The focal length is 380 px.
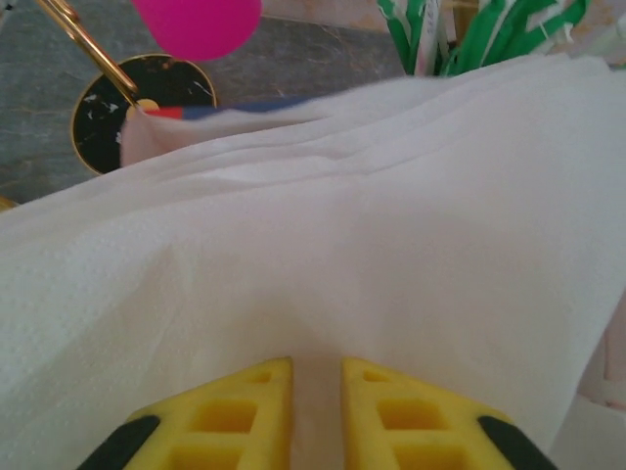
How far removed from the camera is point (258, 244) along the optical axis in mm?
111

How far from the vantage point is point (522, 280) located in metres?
0.114

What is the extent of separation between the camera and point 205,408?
0.228ft

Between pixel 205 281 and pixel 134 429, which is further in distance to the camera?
pixel 205 281

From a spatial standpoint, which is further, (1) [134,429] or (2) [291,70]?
(2) [291,70]

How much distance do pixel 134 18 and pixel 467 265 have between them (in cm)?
51.7

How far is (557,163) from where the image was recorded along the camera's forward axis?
0.430ft

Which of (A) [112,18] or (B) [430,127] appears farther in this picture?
(A) [112,18]

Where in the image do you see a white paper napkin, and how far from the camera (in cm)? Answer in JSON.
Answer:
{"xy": [372, 255], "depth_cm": 11.5}

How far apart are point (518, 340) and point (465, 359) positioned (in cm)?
1.7

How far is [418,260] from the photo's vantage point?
0.115m

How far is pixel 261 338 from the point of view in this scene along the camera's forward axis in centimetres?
10.6

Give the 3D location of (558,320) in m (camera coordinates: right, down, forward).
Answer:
(0.070, 0.026, 0.111)

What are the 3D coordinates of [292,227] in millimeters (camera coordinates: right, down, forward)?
(-7, -1, 113)

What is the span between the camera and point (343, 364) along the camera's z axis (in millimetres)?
85

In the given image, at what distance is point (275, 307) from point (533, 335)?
7.4 cm

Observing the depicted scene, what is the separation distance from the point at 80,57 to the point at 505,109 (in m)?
0.494

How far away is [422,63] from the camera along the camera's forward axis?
0.188m
